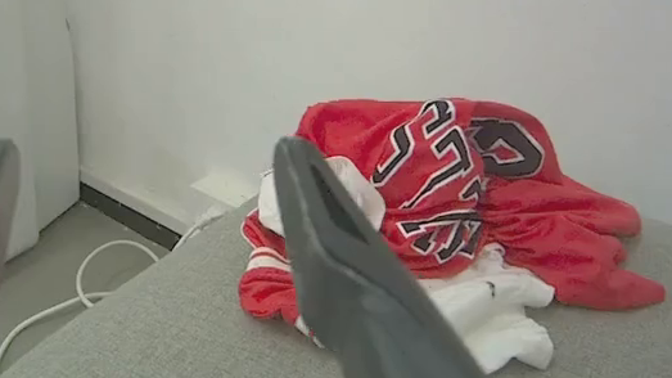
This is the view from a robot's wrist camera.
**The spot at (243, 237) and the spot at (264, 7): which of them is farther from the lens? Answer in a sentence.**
As for the spot at (243, 237) and the spot at (264, 7), the farther away is the spot at (264, 7).

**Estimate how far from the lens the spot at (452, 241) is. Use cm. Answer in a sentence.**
The distance between the lens and the spot at (452, 241) is 40.3 centimeters.

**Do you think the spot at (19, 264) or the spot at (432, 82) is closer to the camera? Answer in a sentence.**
Of the spot at (19, 264) and the spot at (432, 82), nearest the camera position is the spot at (432, 82).

